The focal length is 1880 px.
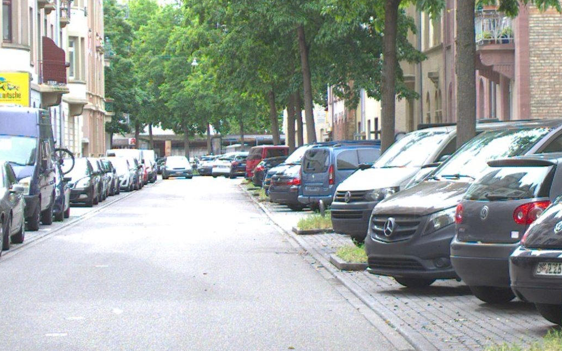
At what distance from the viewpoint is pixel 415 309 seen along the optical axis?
18.4m

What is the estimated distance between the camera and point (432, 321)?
17.1 meters

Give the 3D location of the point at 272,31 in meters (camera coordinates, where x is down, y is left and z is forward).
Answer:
(-5.32, 0.33, 69.88)

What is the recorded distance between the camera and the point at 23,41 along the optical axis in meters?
61.0

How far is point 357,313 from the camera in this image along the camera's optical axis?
18.0 m

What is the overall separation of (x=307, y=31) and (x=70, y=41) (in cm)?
1040

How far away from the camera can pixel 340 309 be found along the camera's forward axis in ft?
60.9

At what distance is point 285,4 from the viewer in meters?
62.6

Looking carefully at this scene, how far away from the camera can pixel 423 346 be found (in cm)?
1497

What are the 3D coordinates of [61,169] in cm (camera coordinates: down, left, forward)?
(-13, 465, 3968)

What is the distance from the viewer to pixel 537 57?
1972 inches

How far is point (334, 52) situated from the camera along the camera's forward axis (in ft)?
225

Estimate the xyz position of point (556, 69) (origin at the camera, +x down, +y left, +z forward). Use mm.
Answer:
(-2801, -7330, 50155)
